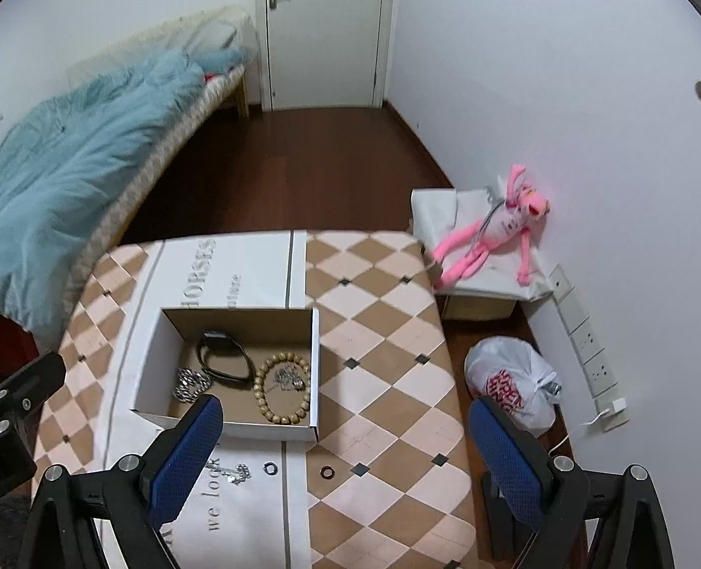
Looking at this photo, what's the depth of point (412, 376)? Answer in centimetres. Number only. 33.2
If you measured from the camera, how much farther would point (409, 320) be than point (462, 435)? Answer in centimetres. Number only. 9.2
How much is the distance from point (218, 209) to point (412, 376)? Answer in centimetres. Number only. 119.2
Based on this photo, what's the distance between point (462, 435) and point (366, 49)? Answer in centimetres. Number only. 239.5
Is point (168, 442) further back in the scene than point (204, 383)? no
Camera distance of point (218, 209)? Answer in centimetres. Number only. 123.4
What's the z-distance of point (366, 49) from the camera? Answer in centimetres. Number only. 176.1
